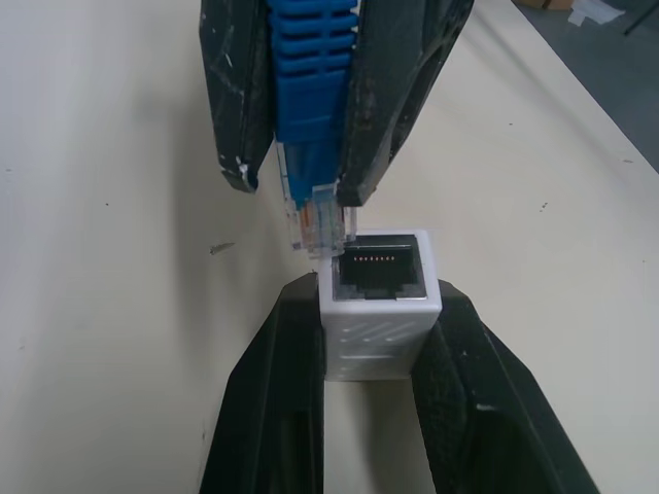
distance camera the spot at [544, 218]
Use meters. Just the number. 0.133
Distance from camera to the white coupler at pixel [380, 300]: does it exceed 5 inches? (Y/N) N
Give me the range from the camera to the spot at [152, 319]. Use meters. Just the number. 0.100
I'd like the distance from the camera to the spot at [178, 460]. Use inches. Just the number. 3.3
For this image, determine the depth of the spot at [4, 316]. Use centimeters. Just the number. 9.6
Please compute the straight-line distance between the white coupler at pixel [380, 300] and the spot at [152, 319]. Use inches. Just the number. 2.4
